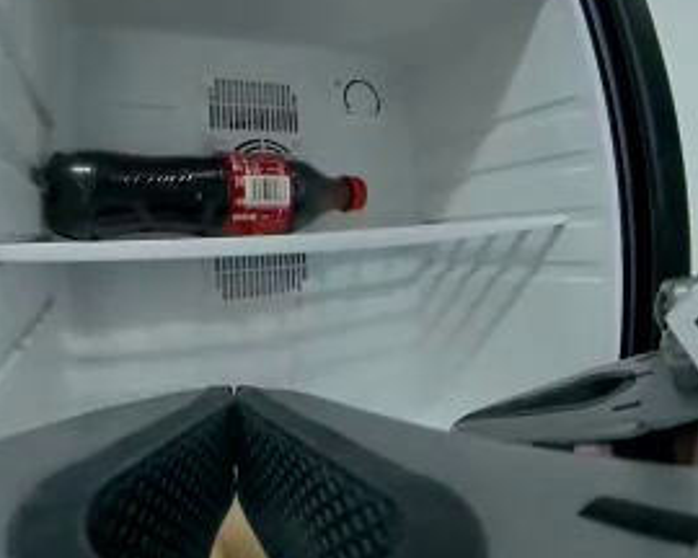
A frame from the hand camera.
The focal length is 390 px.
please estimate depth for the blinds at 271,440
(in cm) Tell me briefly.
No blinds in view, so I can't say.
Quick one: depth of the spot at 257,166? (in cm) Tell me briefly.
About 24.9 cm.
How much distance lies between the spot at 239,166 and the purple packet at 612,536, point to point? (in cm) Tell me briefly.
I don't see a purple packet.
From where this photo was taken, how far away is the spot at 117,466? (in cm) Tell me briefly.
Depth: 6.4 cm.
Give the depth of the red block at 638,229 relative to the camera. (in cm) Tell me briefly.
I don't see a red block.
